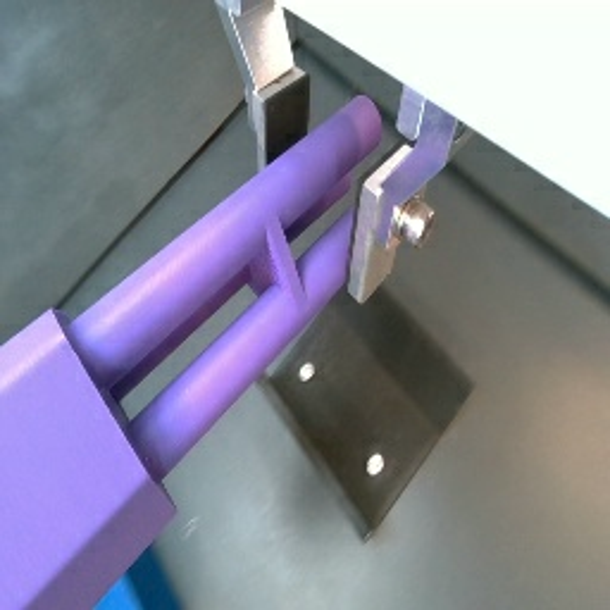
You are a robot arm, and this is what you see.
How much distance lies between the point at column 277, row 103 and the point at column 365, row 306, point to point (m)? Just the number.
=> 0.176
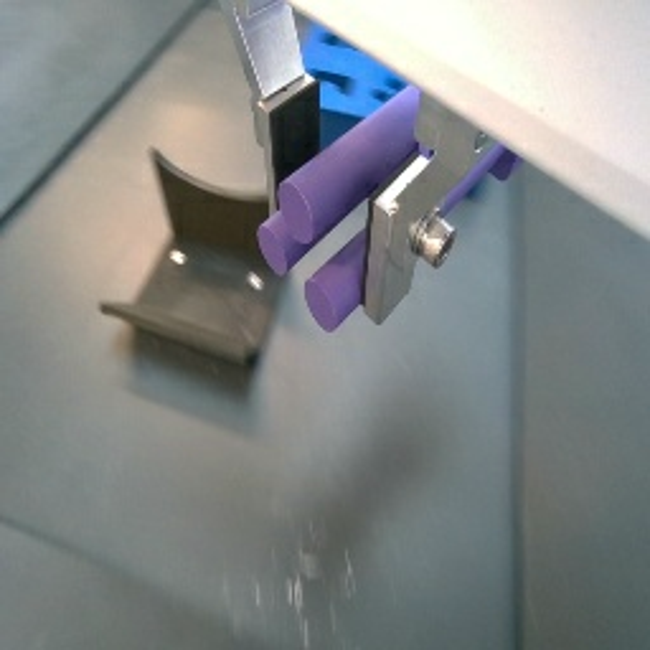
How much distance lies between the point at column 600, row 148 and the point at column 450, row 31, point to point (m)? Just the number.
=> 0.029
